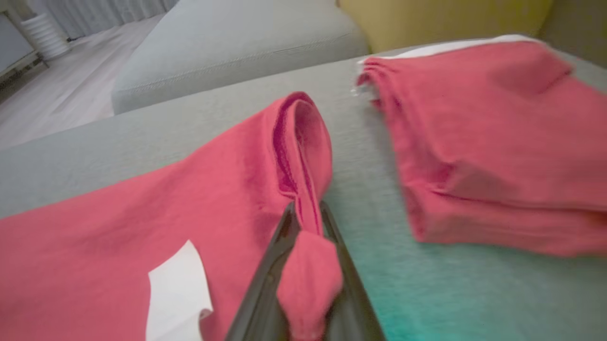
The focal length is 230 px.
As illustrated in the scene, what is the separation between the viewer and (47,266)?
123mm

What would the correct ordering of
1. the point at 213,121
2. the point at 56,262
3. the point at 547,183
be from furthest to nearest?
the point at 213,121 > the point at 56,262 > the point at 547,183

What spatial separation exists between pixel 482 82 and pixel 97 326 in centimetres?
22.2

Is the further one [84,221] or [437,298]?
[84,221]

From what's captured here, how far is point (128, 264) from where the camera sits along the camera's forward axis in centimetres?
11.8

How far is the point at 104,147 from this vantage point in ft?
0.712

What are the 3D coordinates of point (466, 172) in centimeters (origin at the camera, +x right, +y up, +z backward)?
(6.4, 0.7, -9.1)

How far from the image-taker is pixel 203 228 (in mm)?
121

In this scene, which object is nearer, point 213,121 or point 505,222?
point 505,222

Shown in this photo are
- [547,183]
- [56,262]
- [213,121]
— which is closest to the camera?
[547,183]

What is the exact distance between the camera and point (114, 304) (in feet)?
0.349

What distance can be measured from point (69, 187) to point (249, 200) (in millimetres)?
172

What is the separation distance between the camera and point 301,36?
454 mm

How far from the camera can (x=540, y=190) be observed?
9.4 cm

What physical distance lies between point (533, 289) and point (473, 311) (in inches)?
1.18

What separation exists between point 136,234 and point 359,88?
17.5cm

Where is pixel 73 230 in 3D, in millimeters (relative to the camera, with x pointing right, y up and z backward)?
(-140, -25, -136)

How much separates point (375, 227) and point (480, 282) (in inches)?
2.01

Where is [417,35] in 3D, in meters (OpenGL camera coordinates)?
(0.202, 0.276, -0.410)

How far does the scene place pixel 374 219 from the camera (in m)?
0.127

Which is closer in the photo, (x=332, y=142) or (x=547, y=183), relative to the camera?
(x=547, y=183)

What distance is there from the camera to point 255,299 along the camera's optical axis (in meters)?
0.060

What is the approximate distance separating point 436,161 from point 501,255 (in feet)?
0.183
